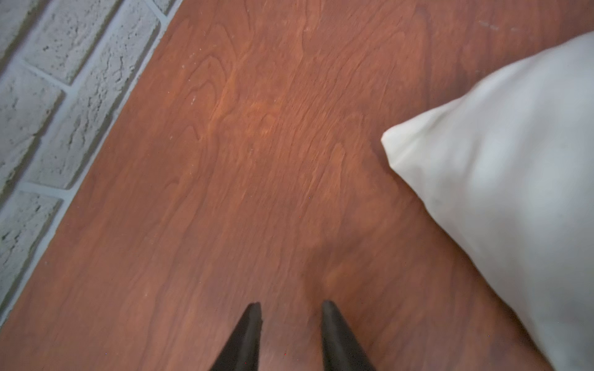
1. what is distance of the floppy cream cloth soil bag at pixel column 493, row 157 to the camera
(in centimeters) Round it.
about 8 centimeters
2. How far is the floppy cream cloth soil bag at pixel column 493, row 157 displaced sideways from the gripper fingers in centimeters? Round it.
8 centimeters to the right
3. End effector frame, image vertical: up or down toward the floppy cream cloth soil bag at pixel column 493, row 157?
up
